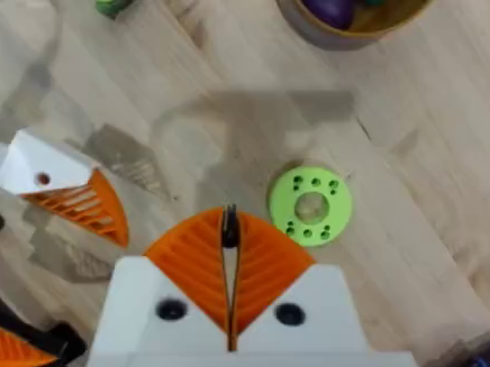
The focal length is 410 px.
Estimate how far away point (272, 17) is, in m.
0.417
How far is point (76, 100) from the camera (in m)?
0.437
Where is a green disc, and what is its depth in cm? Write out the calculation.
Pixel: (311, 226)
Edge pixels: (277, 178), (343, 229)
Size in the image = √((343 − 277)² + (229 − 178)²) = 83 px
True size ≈ 9.3 cm
Distance from the camera = focal length × true size ÷ size in the image = 410 × 9.3 ÷ 83 = 45.9 cm
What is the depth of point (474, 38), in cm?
42.4
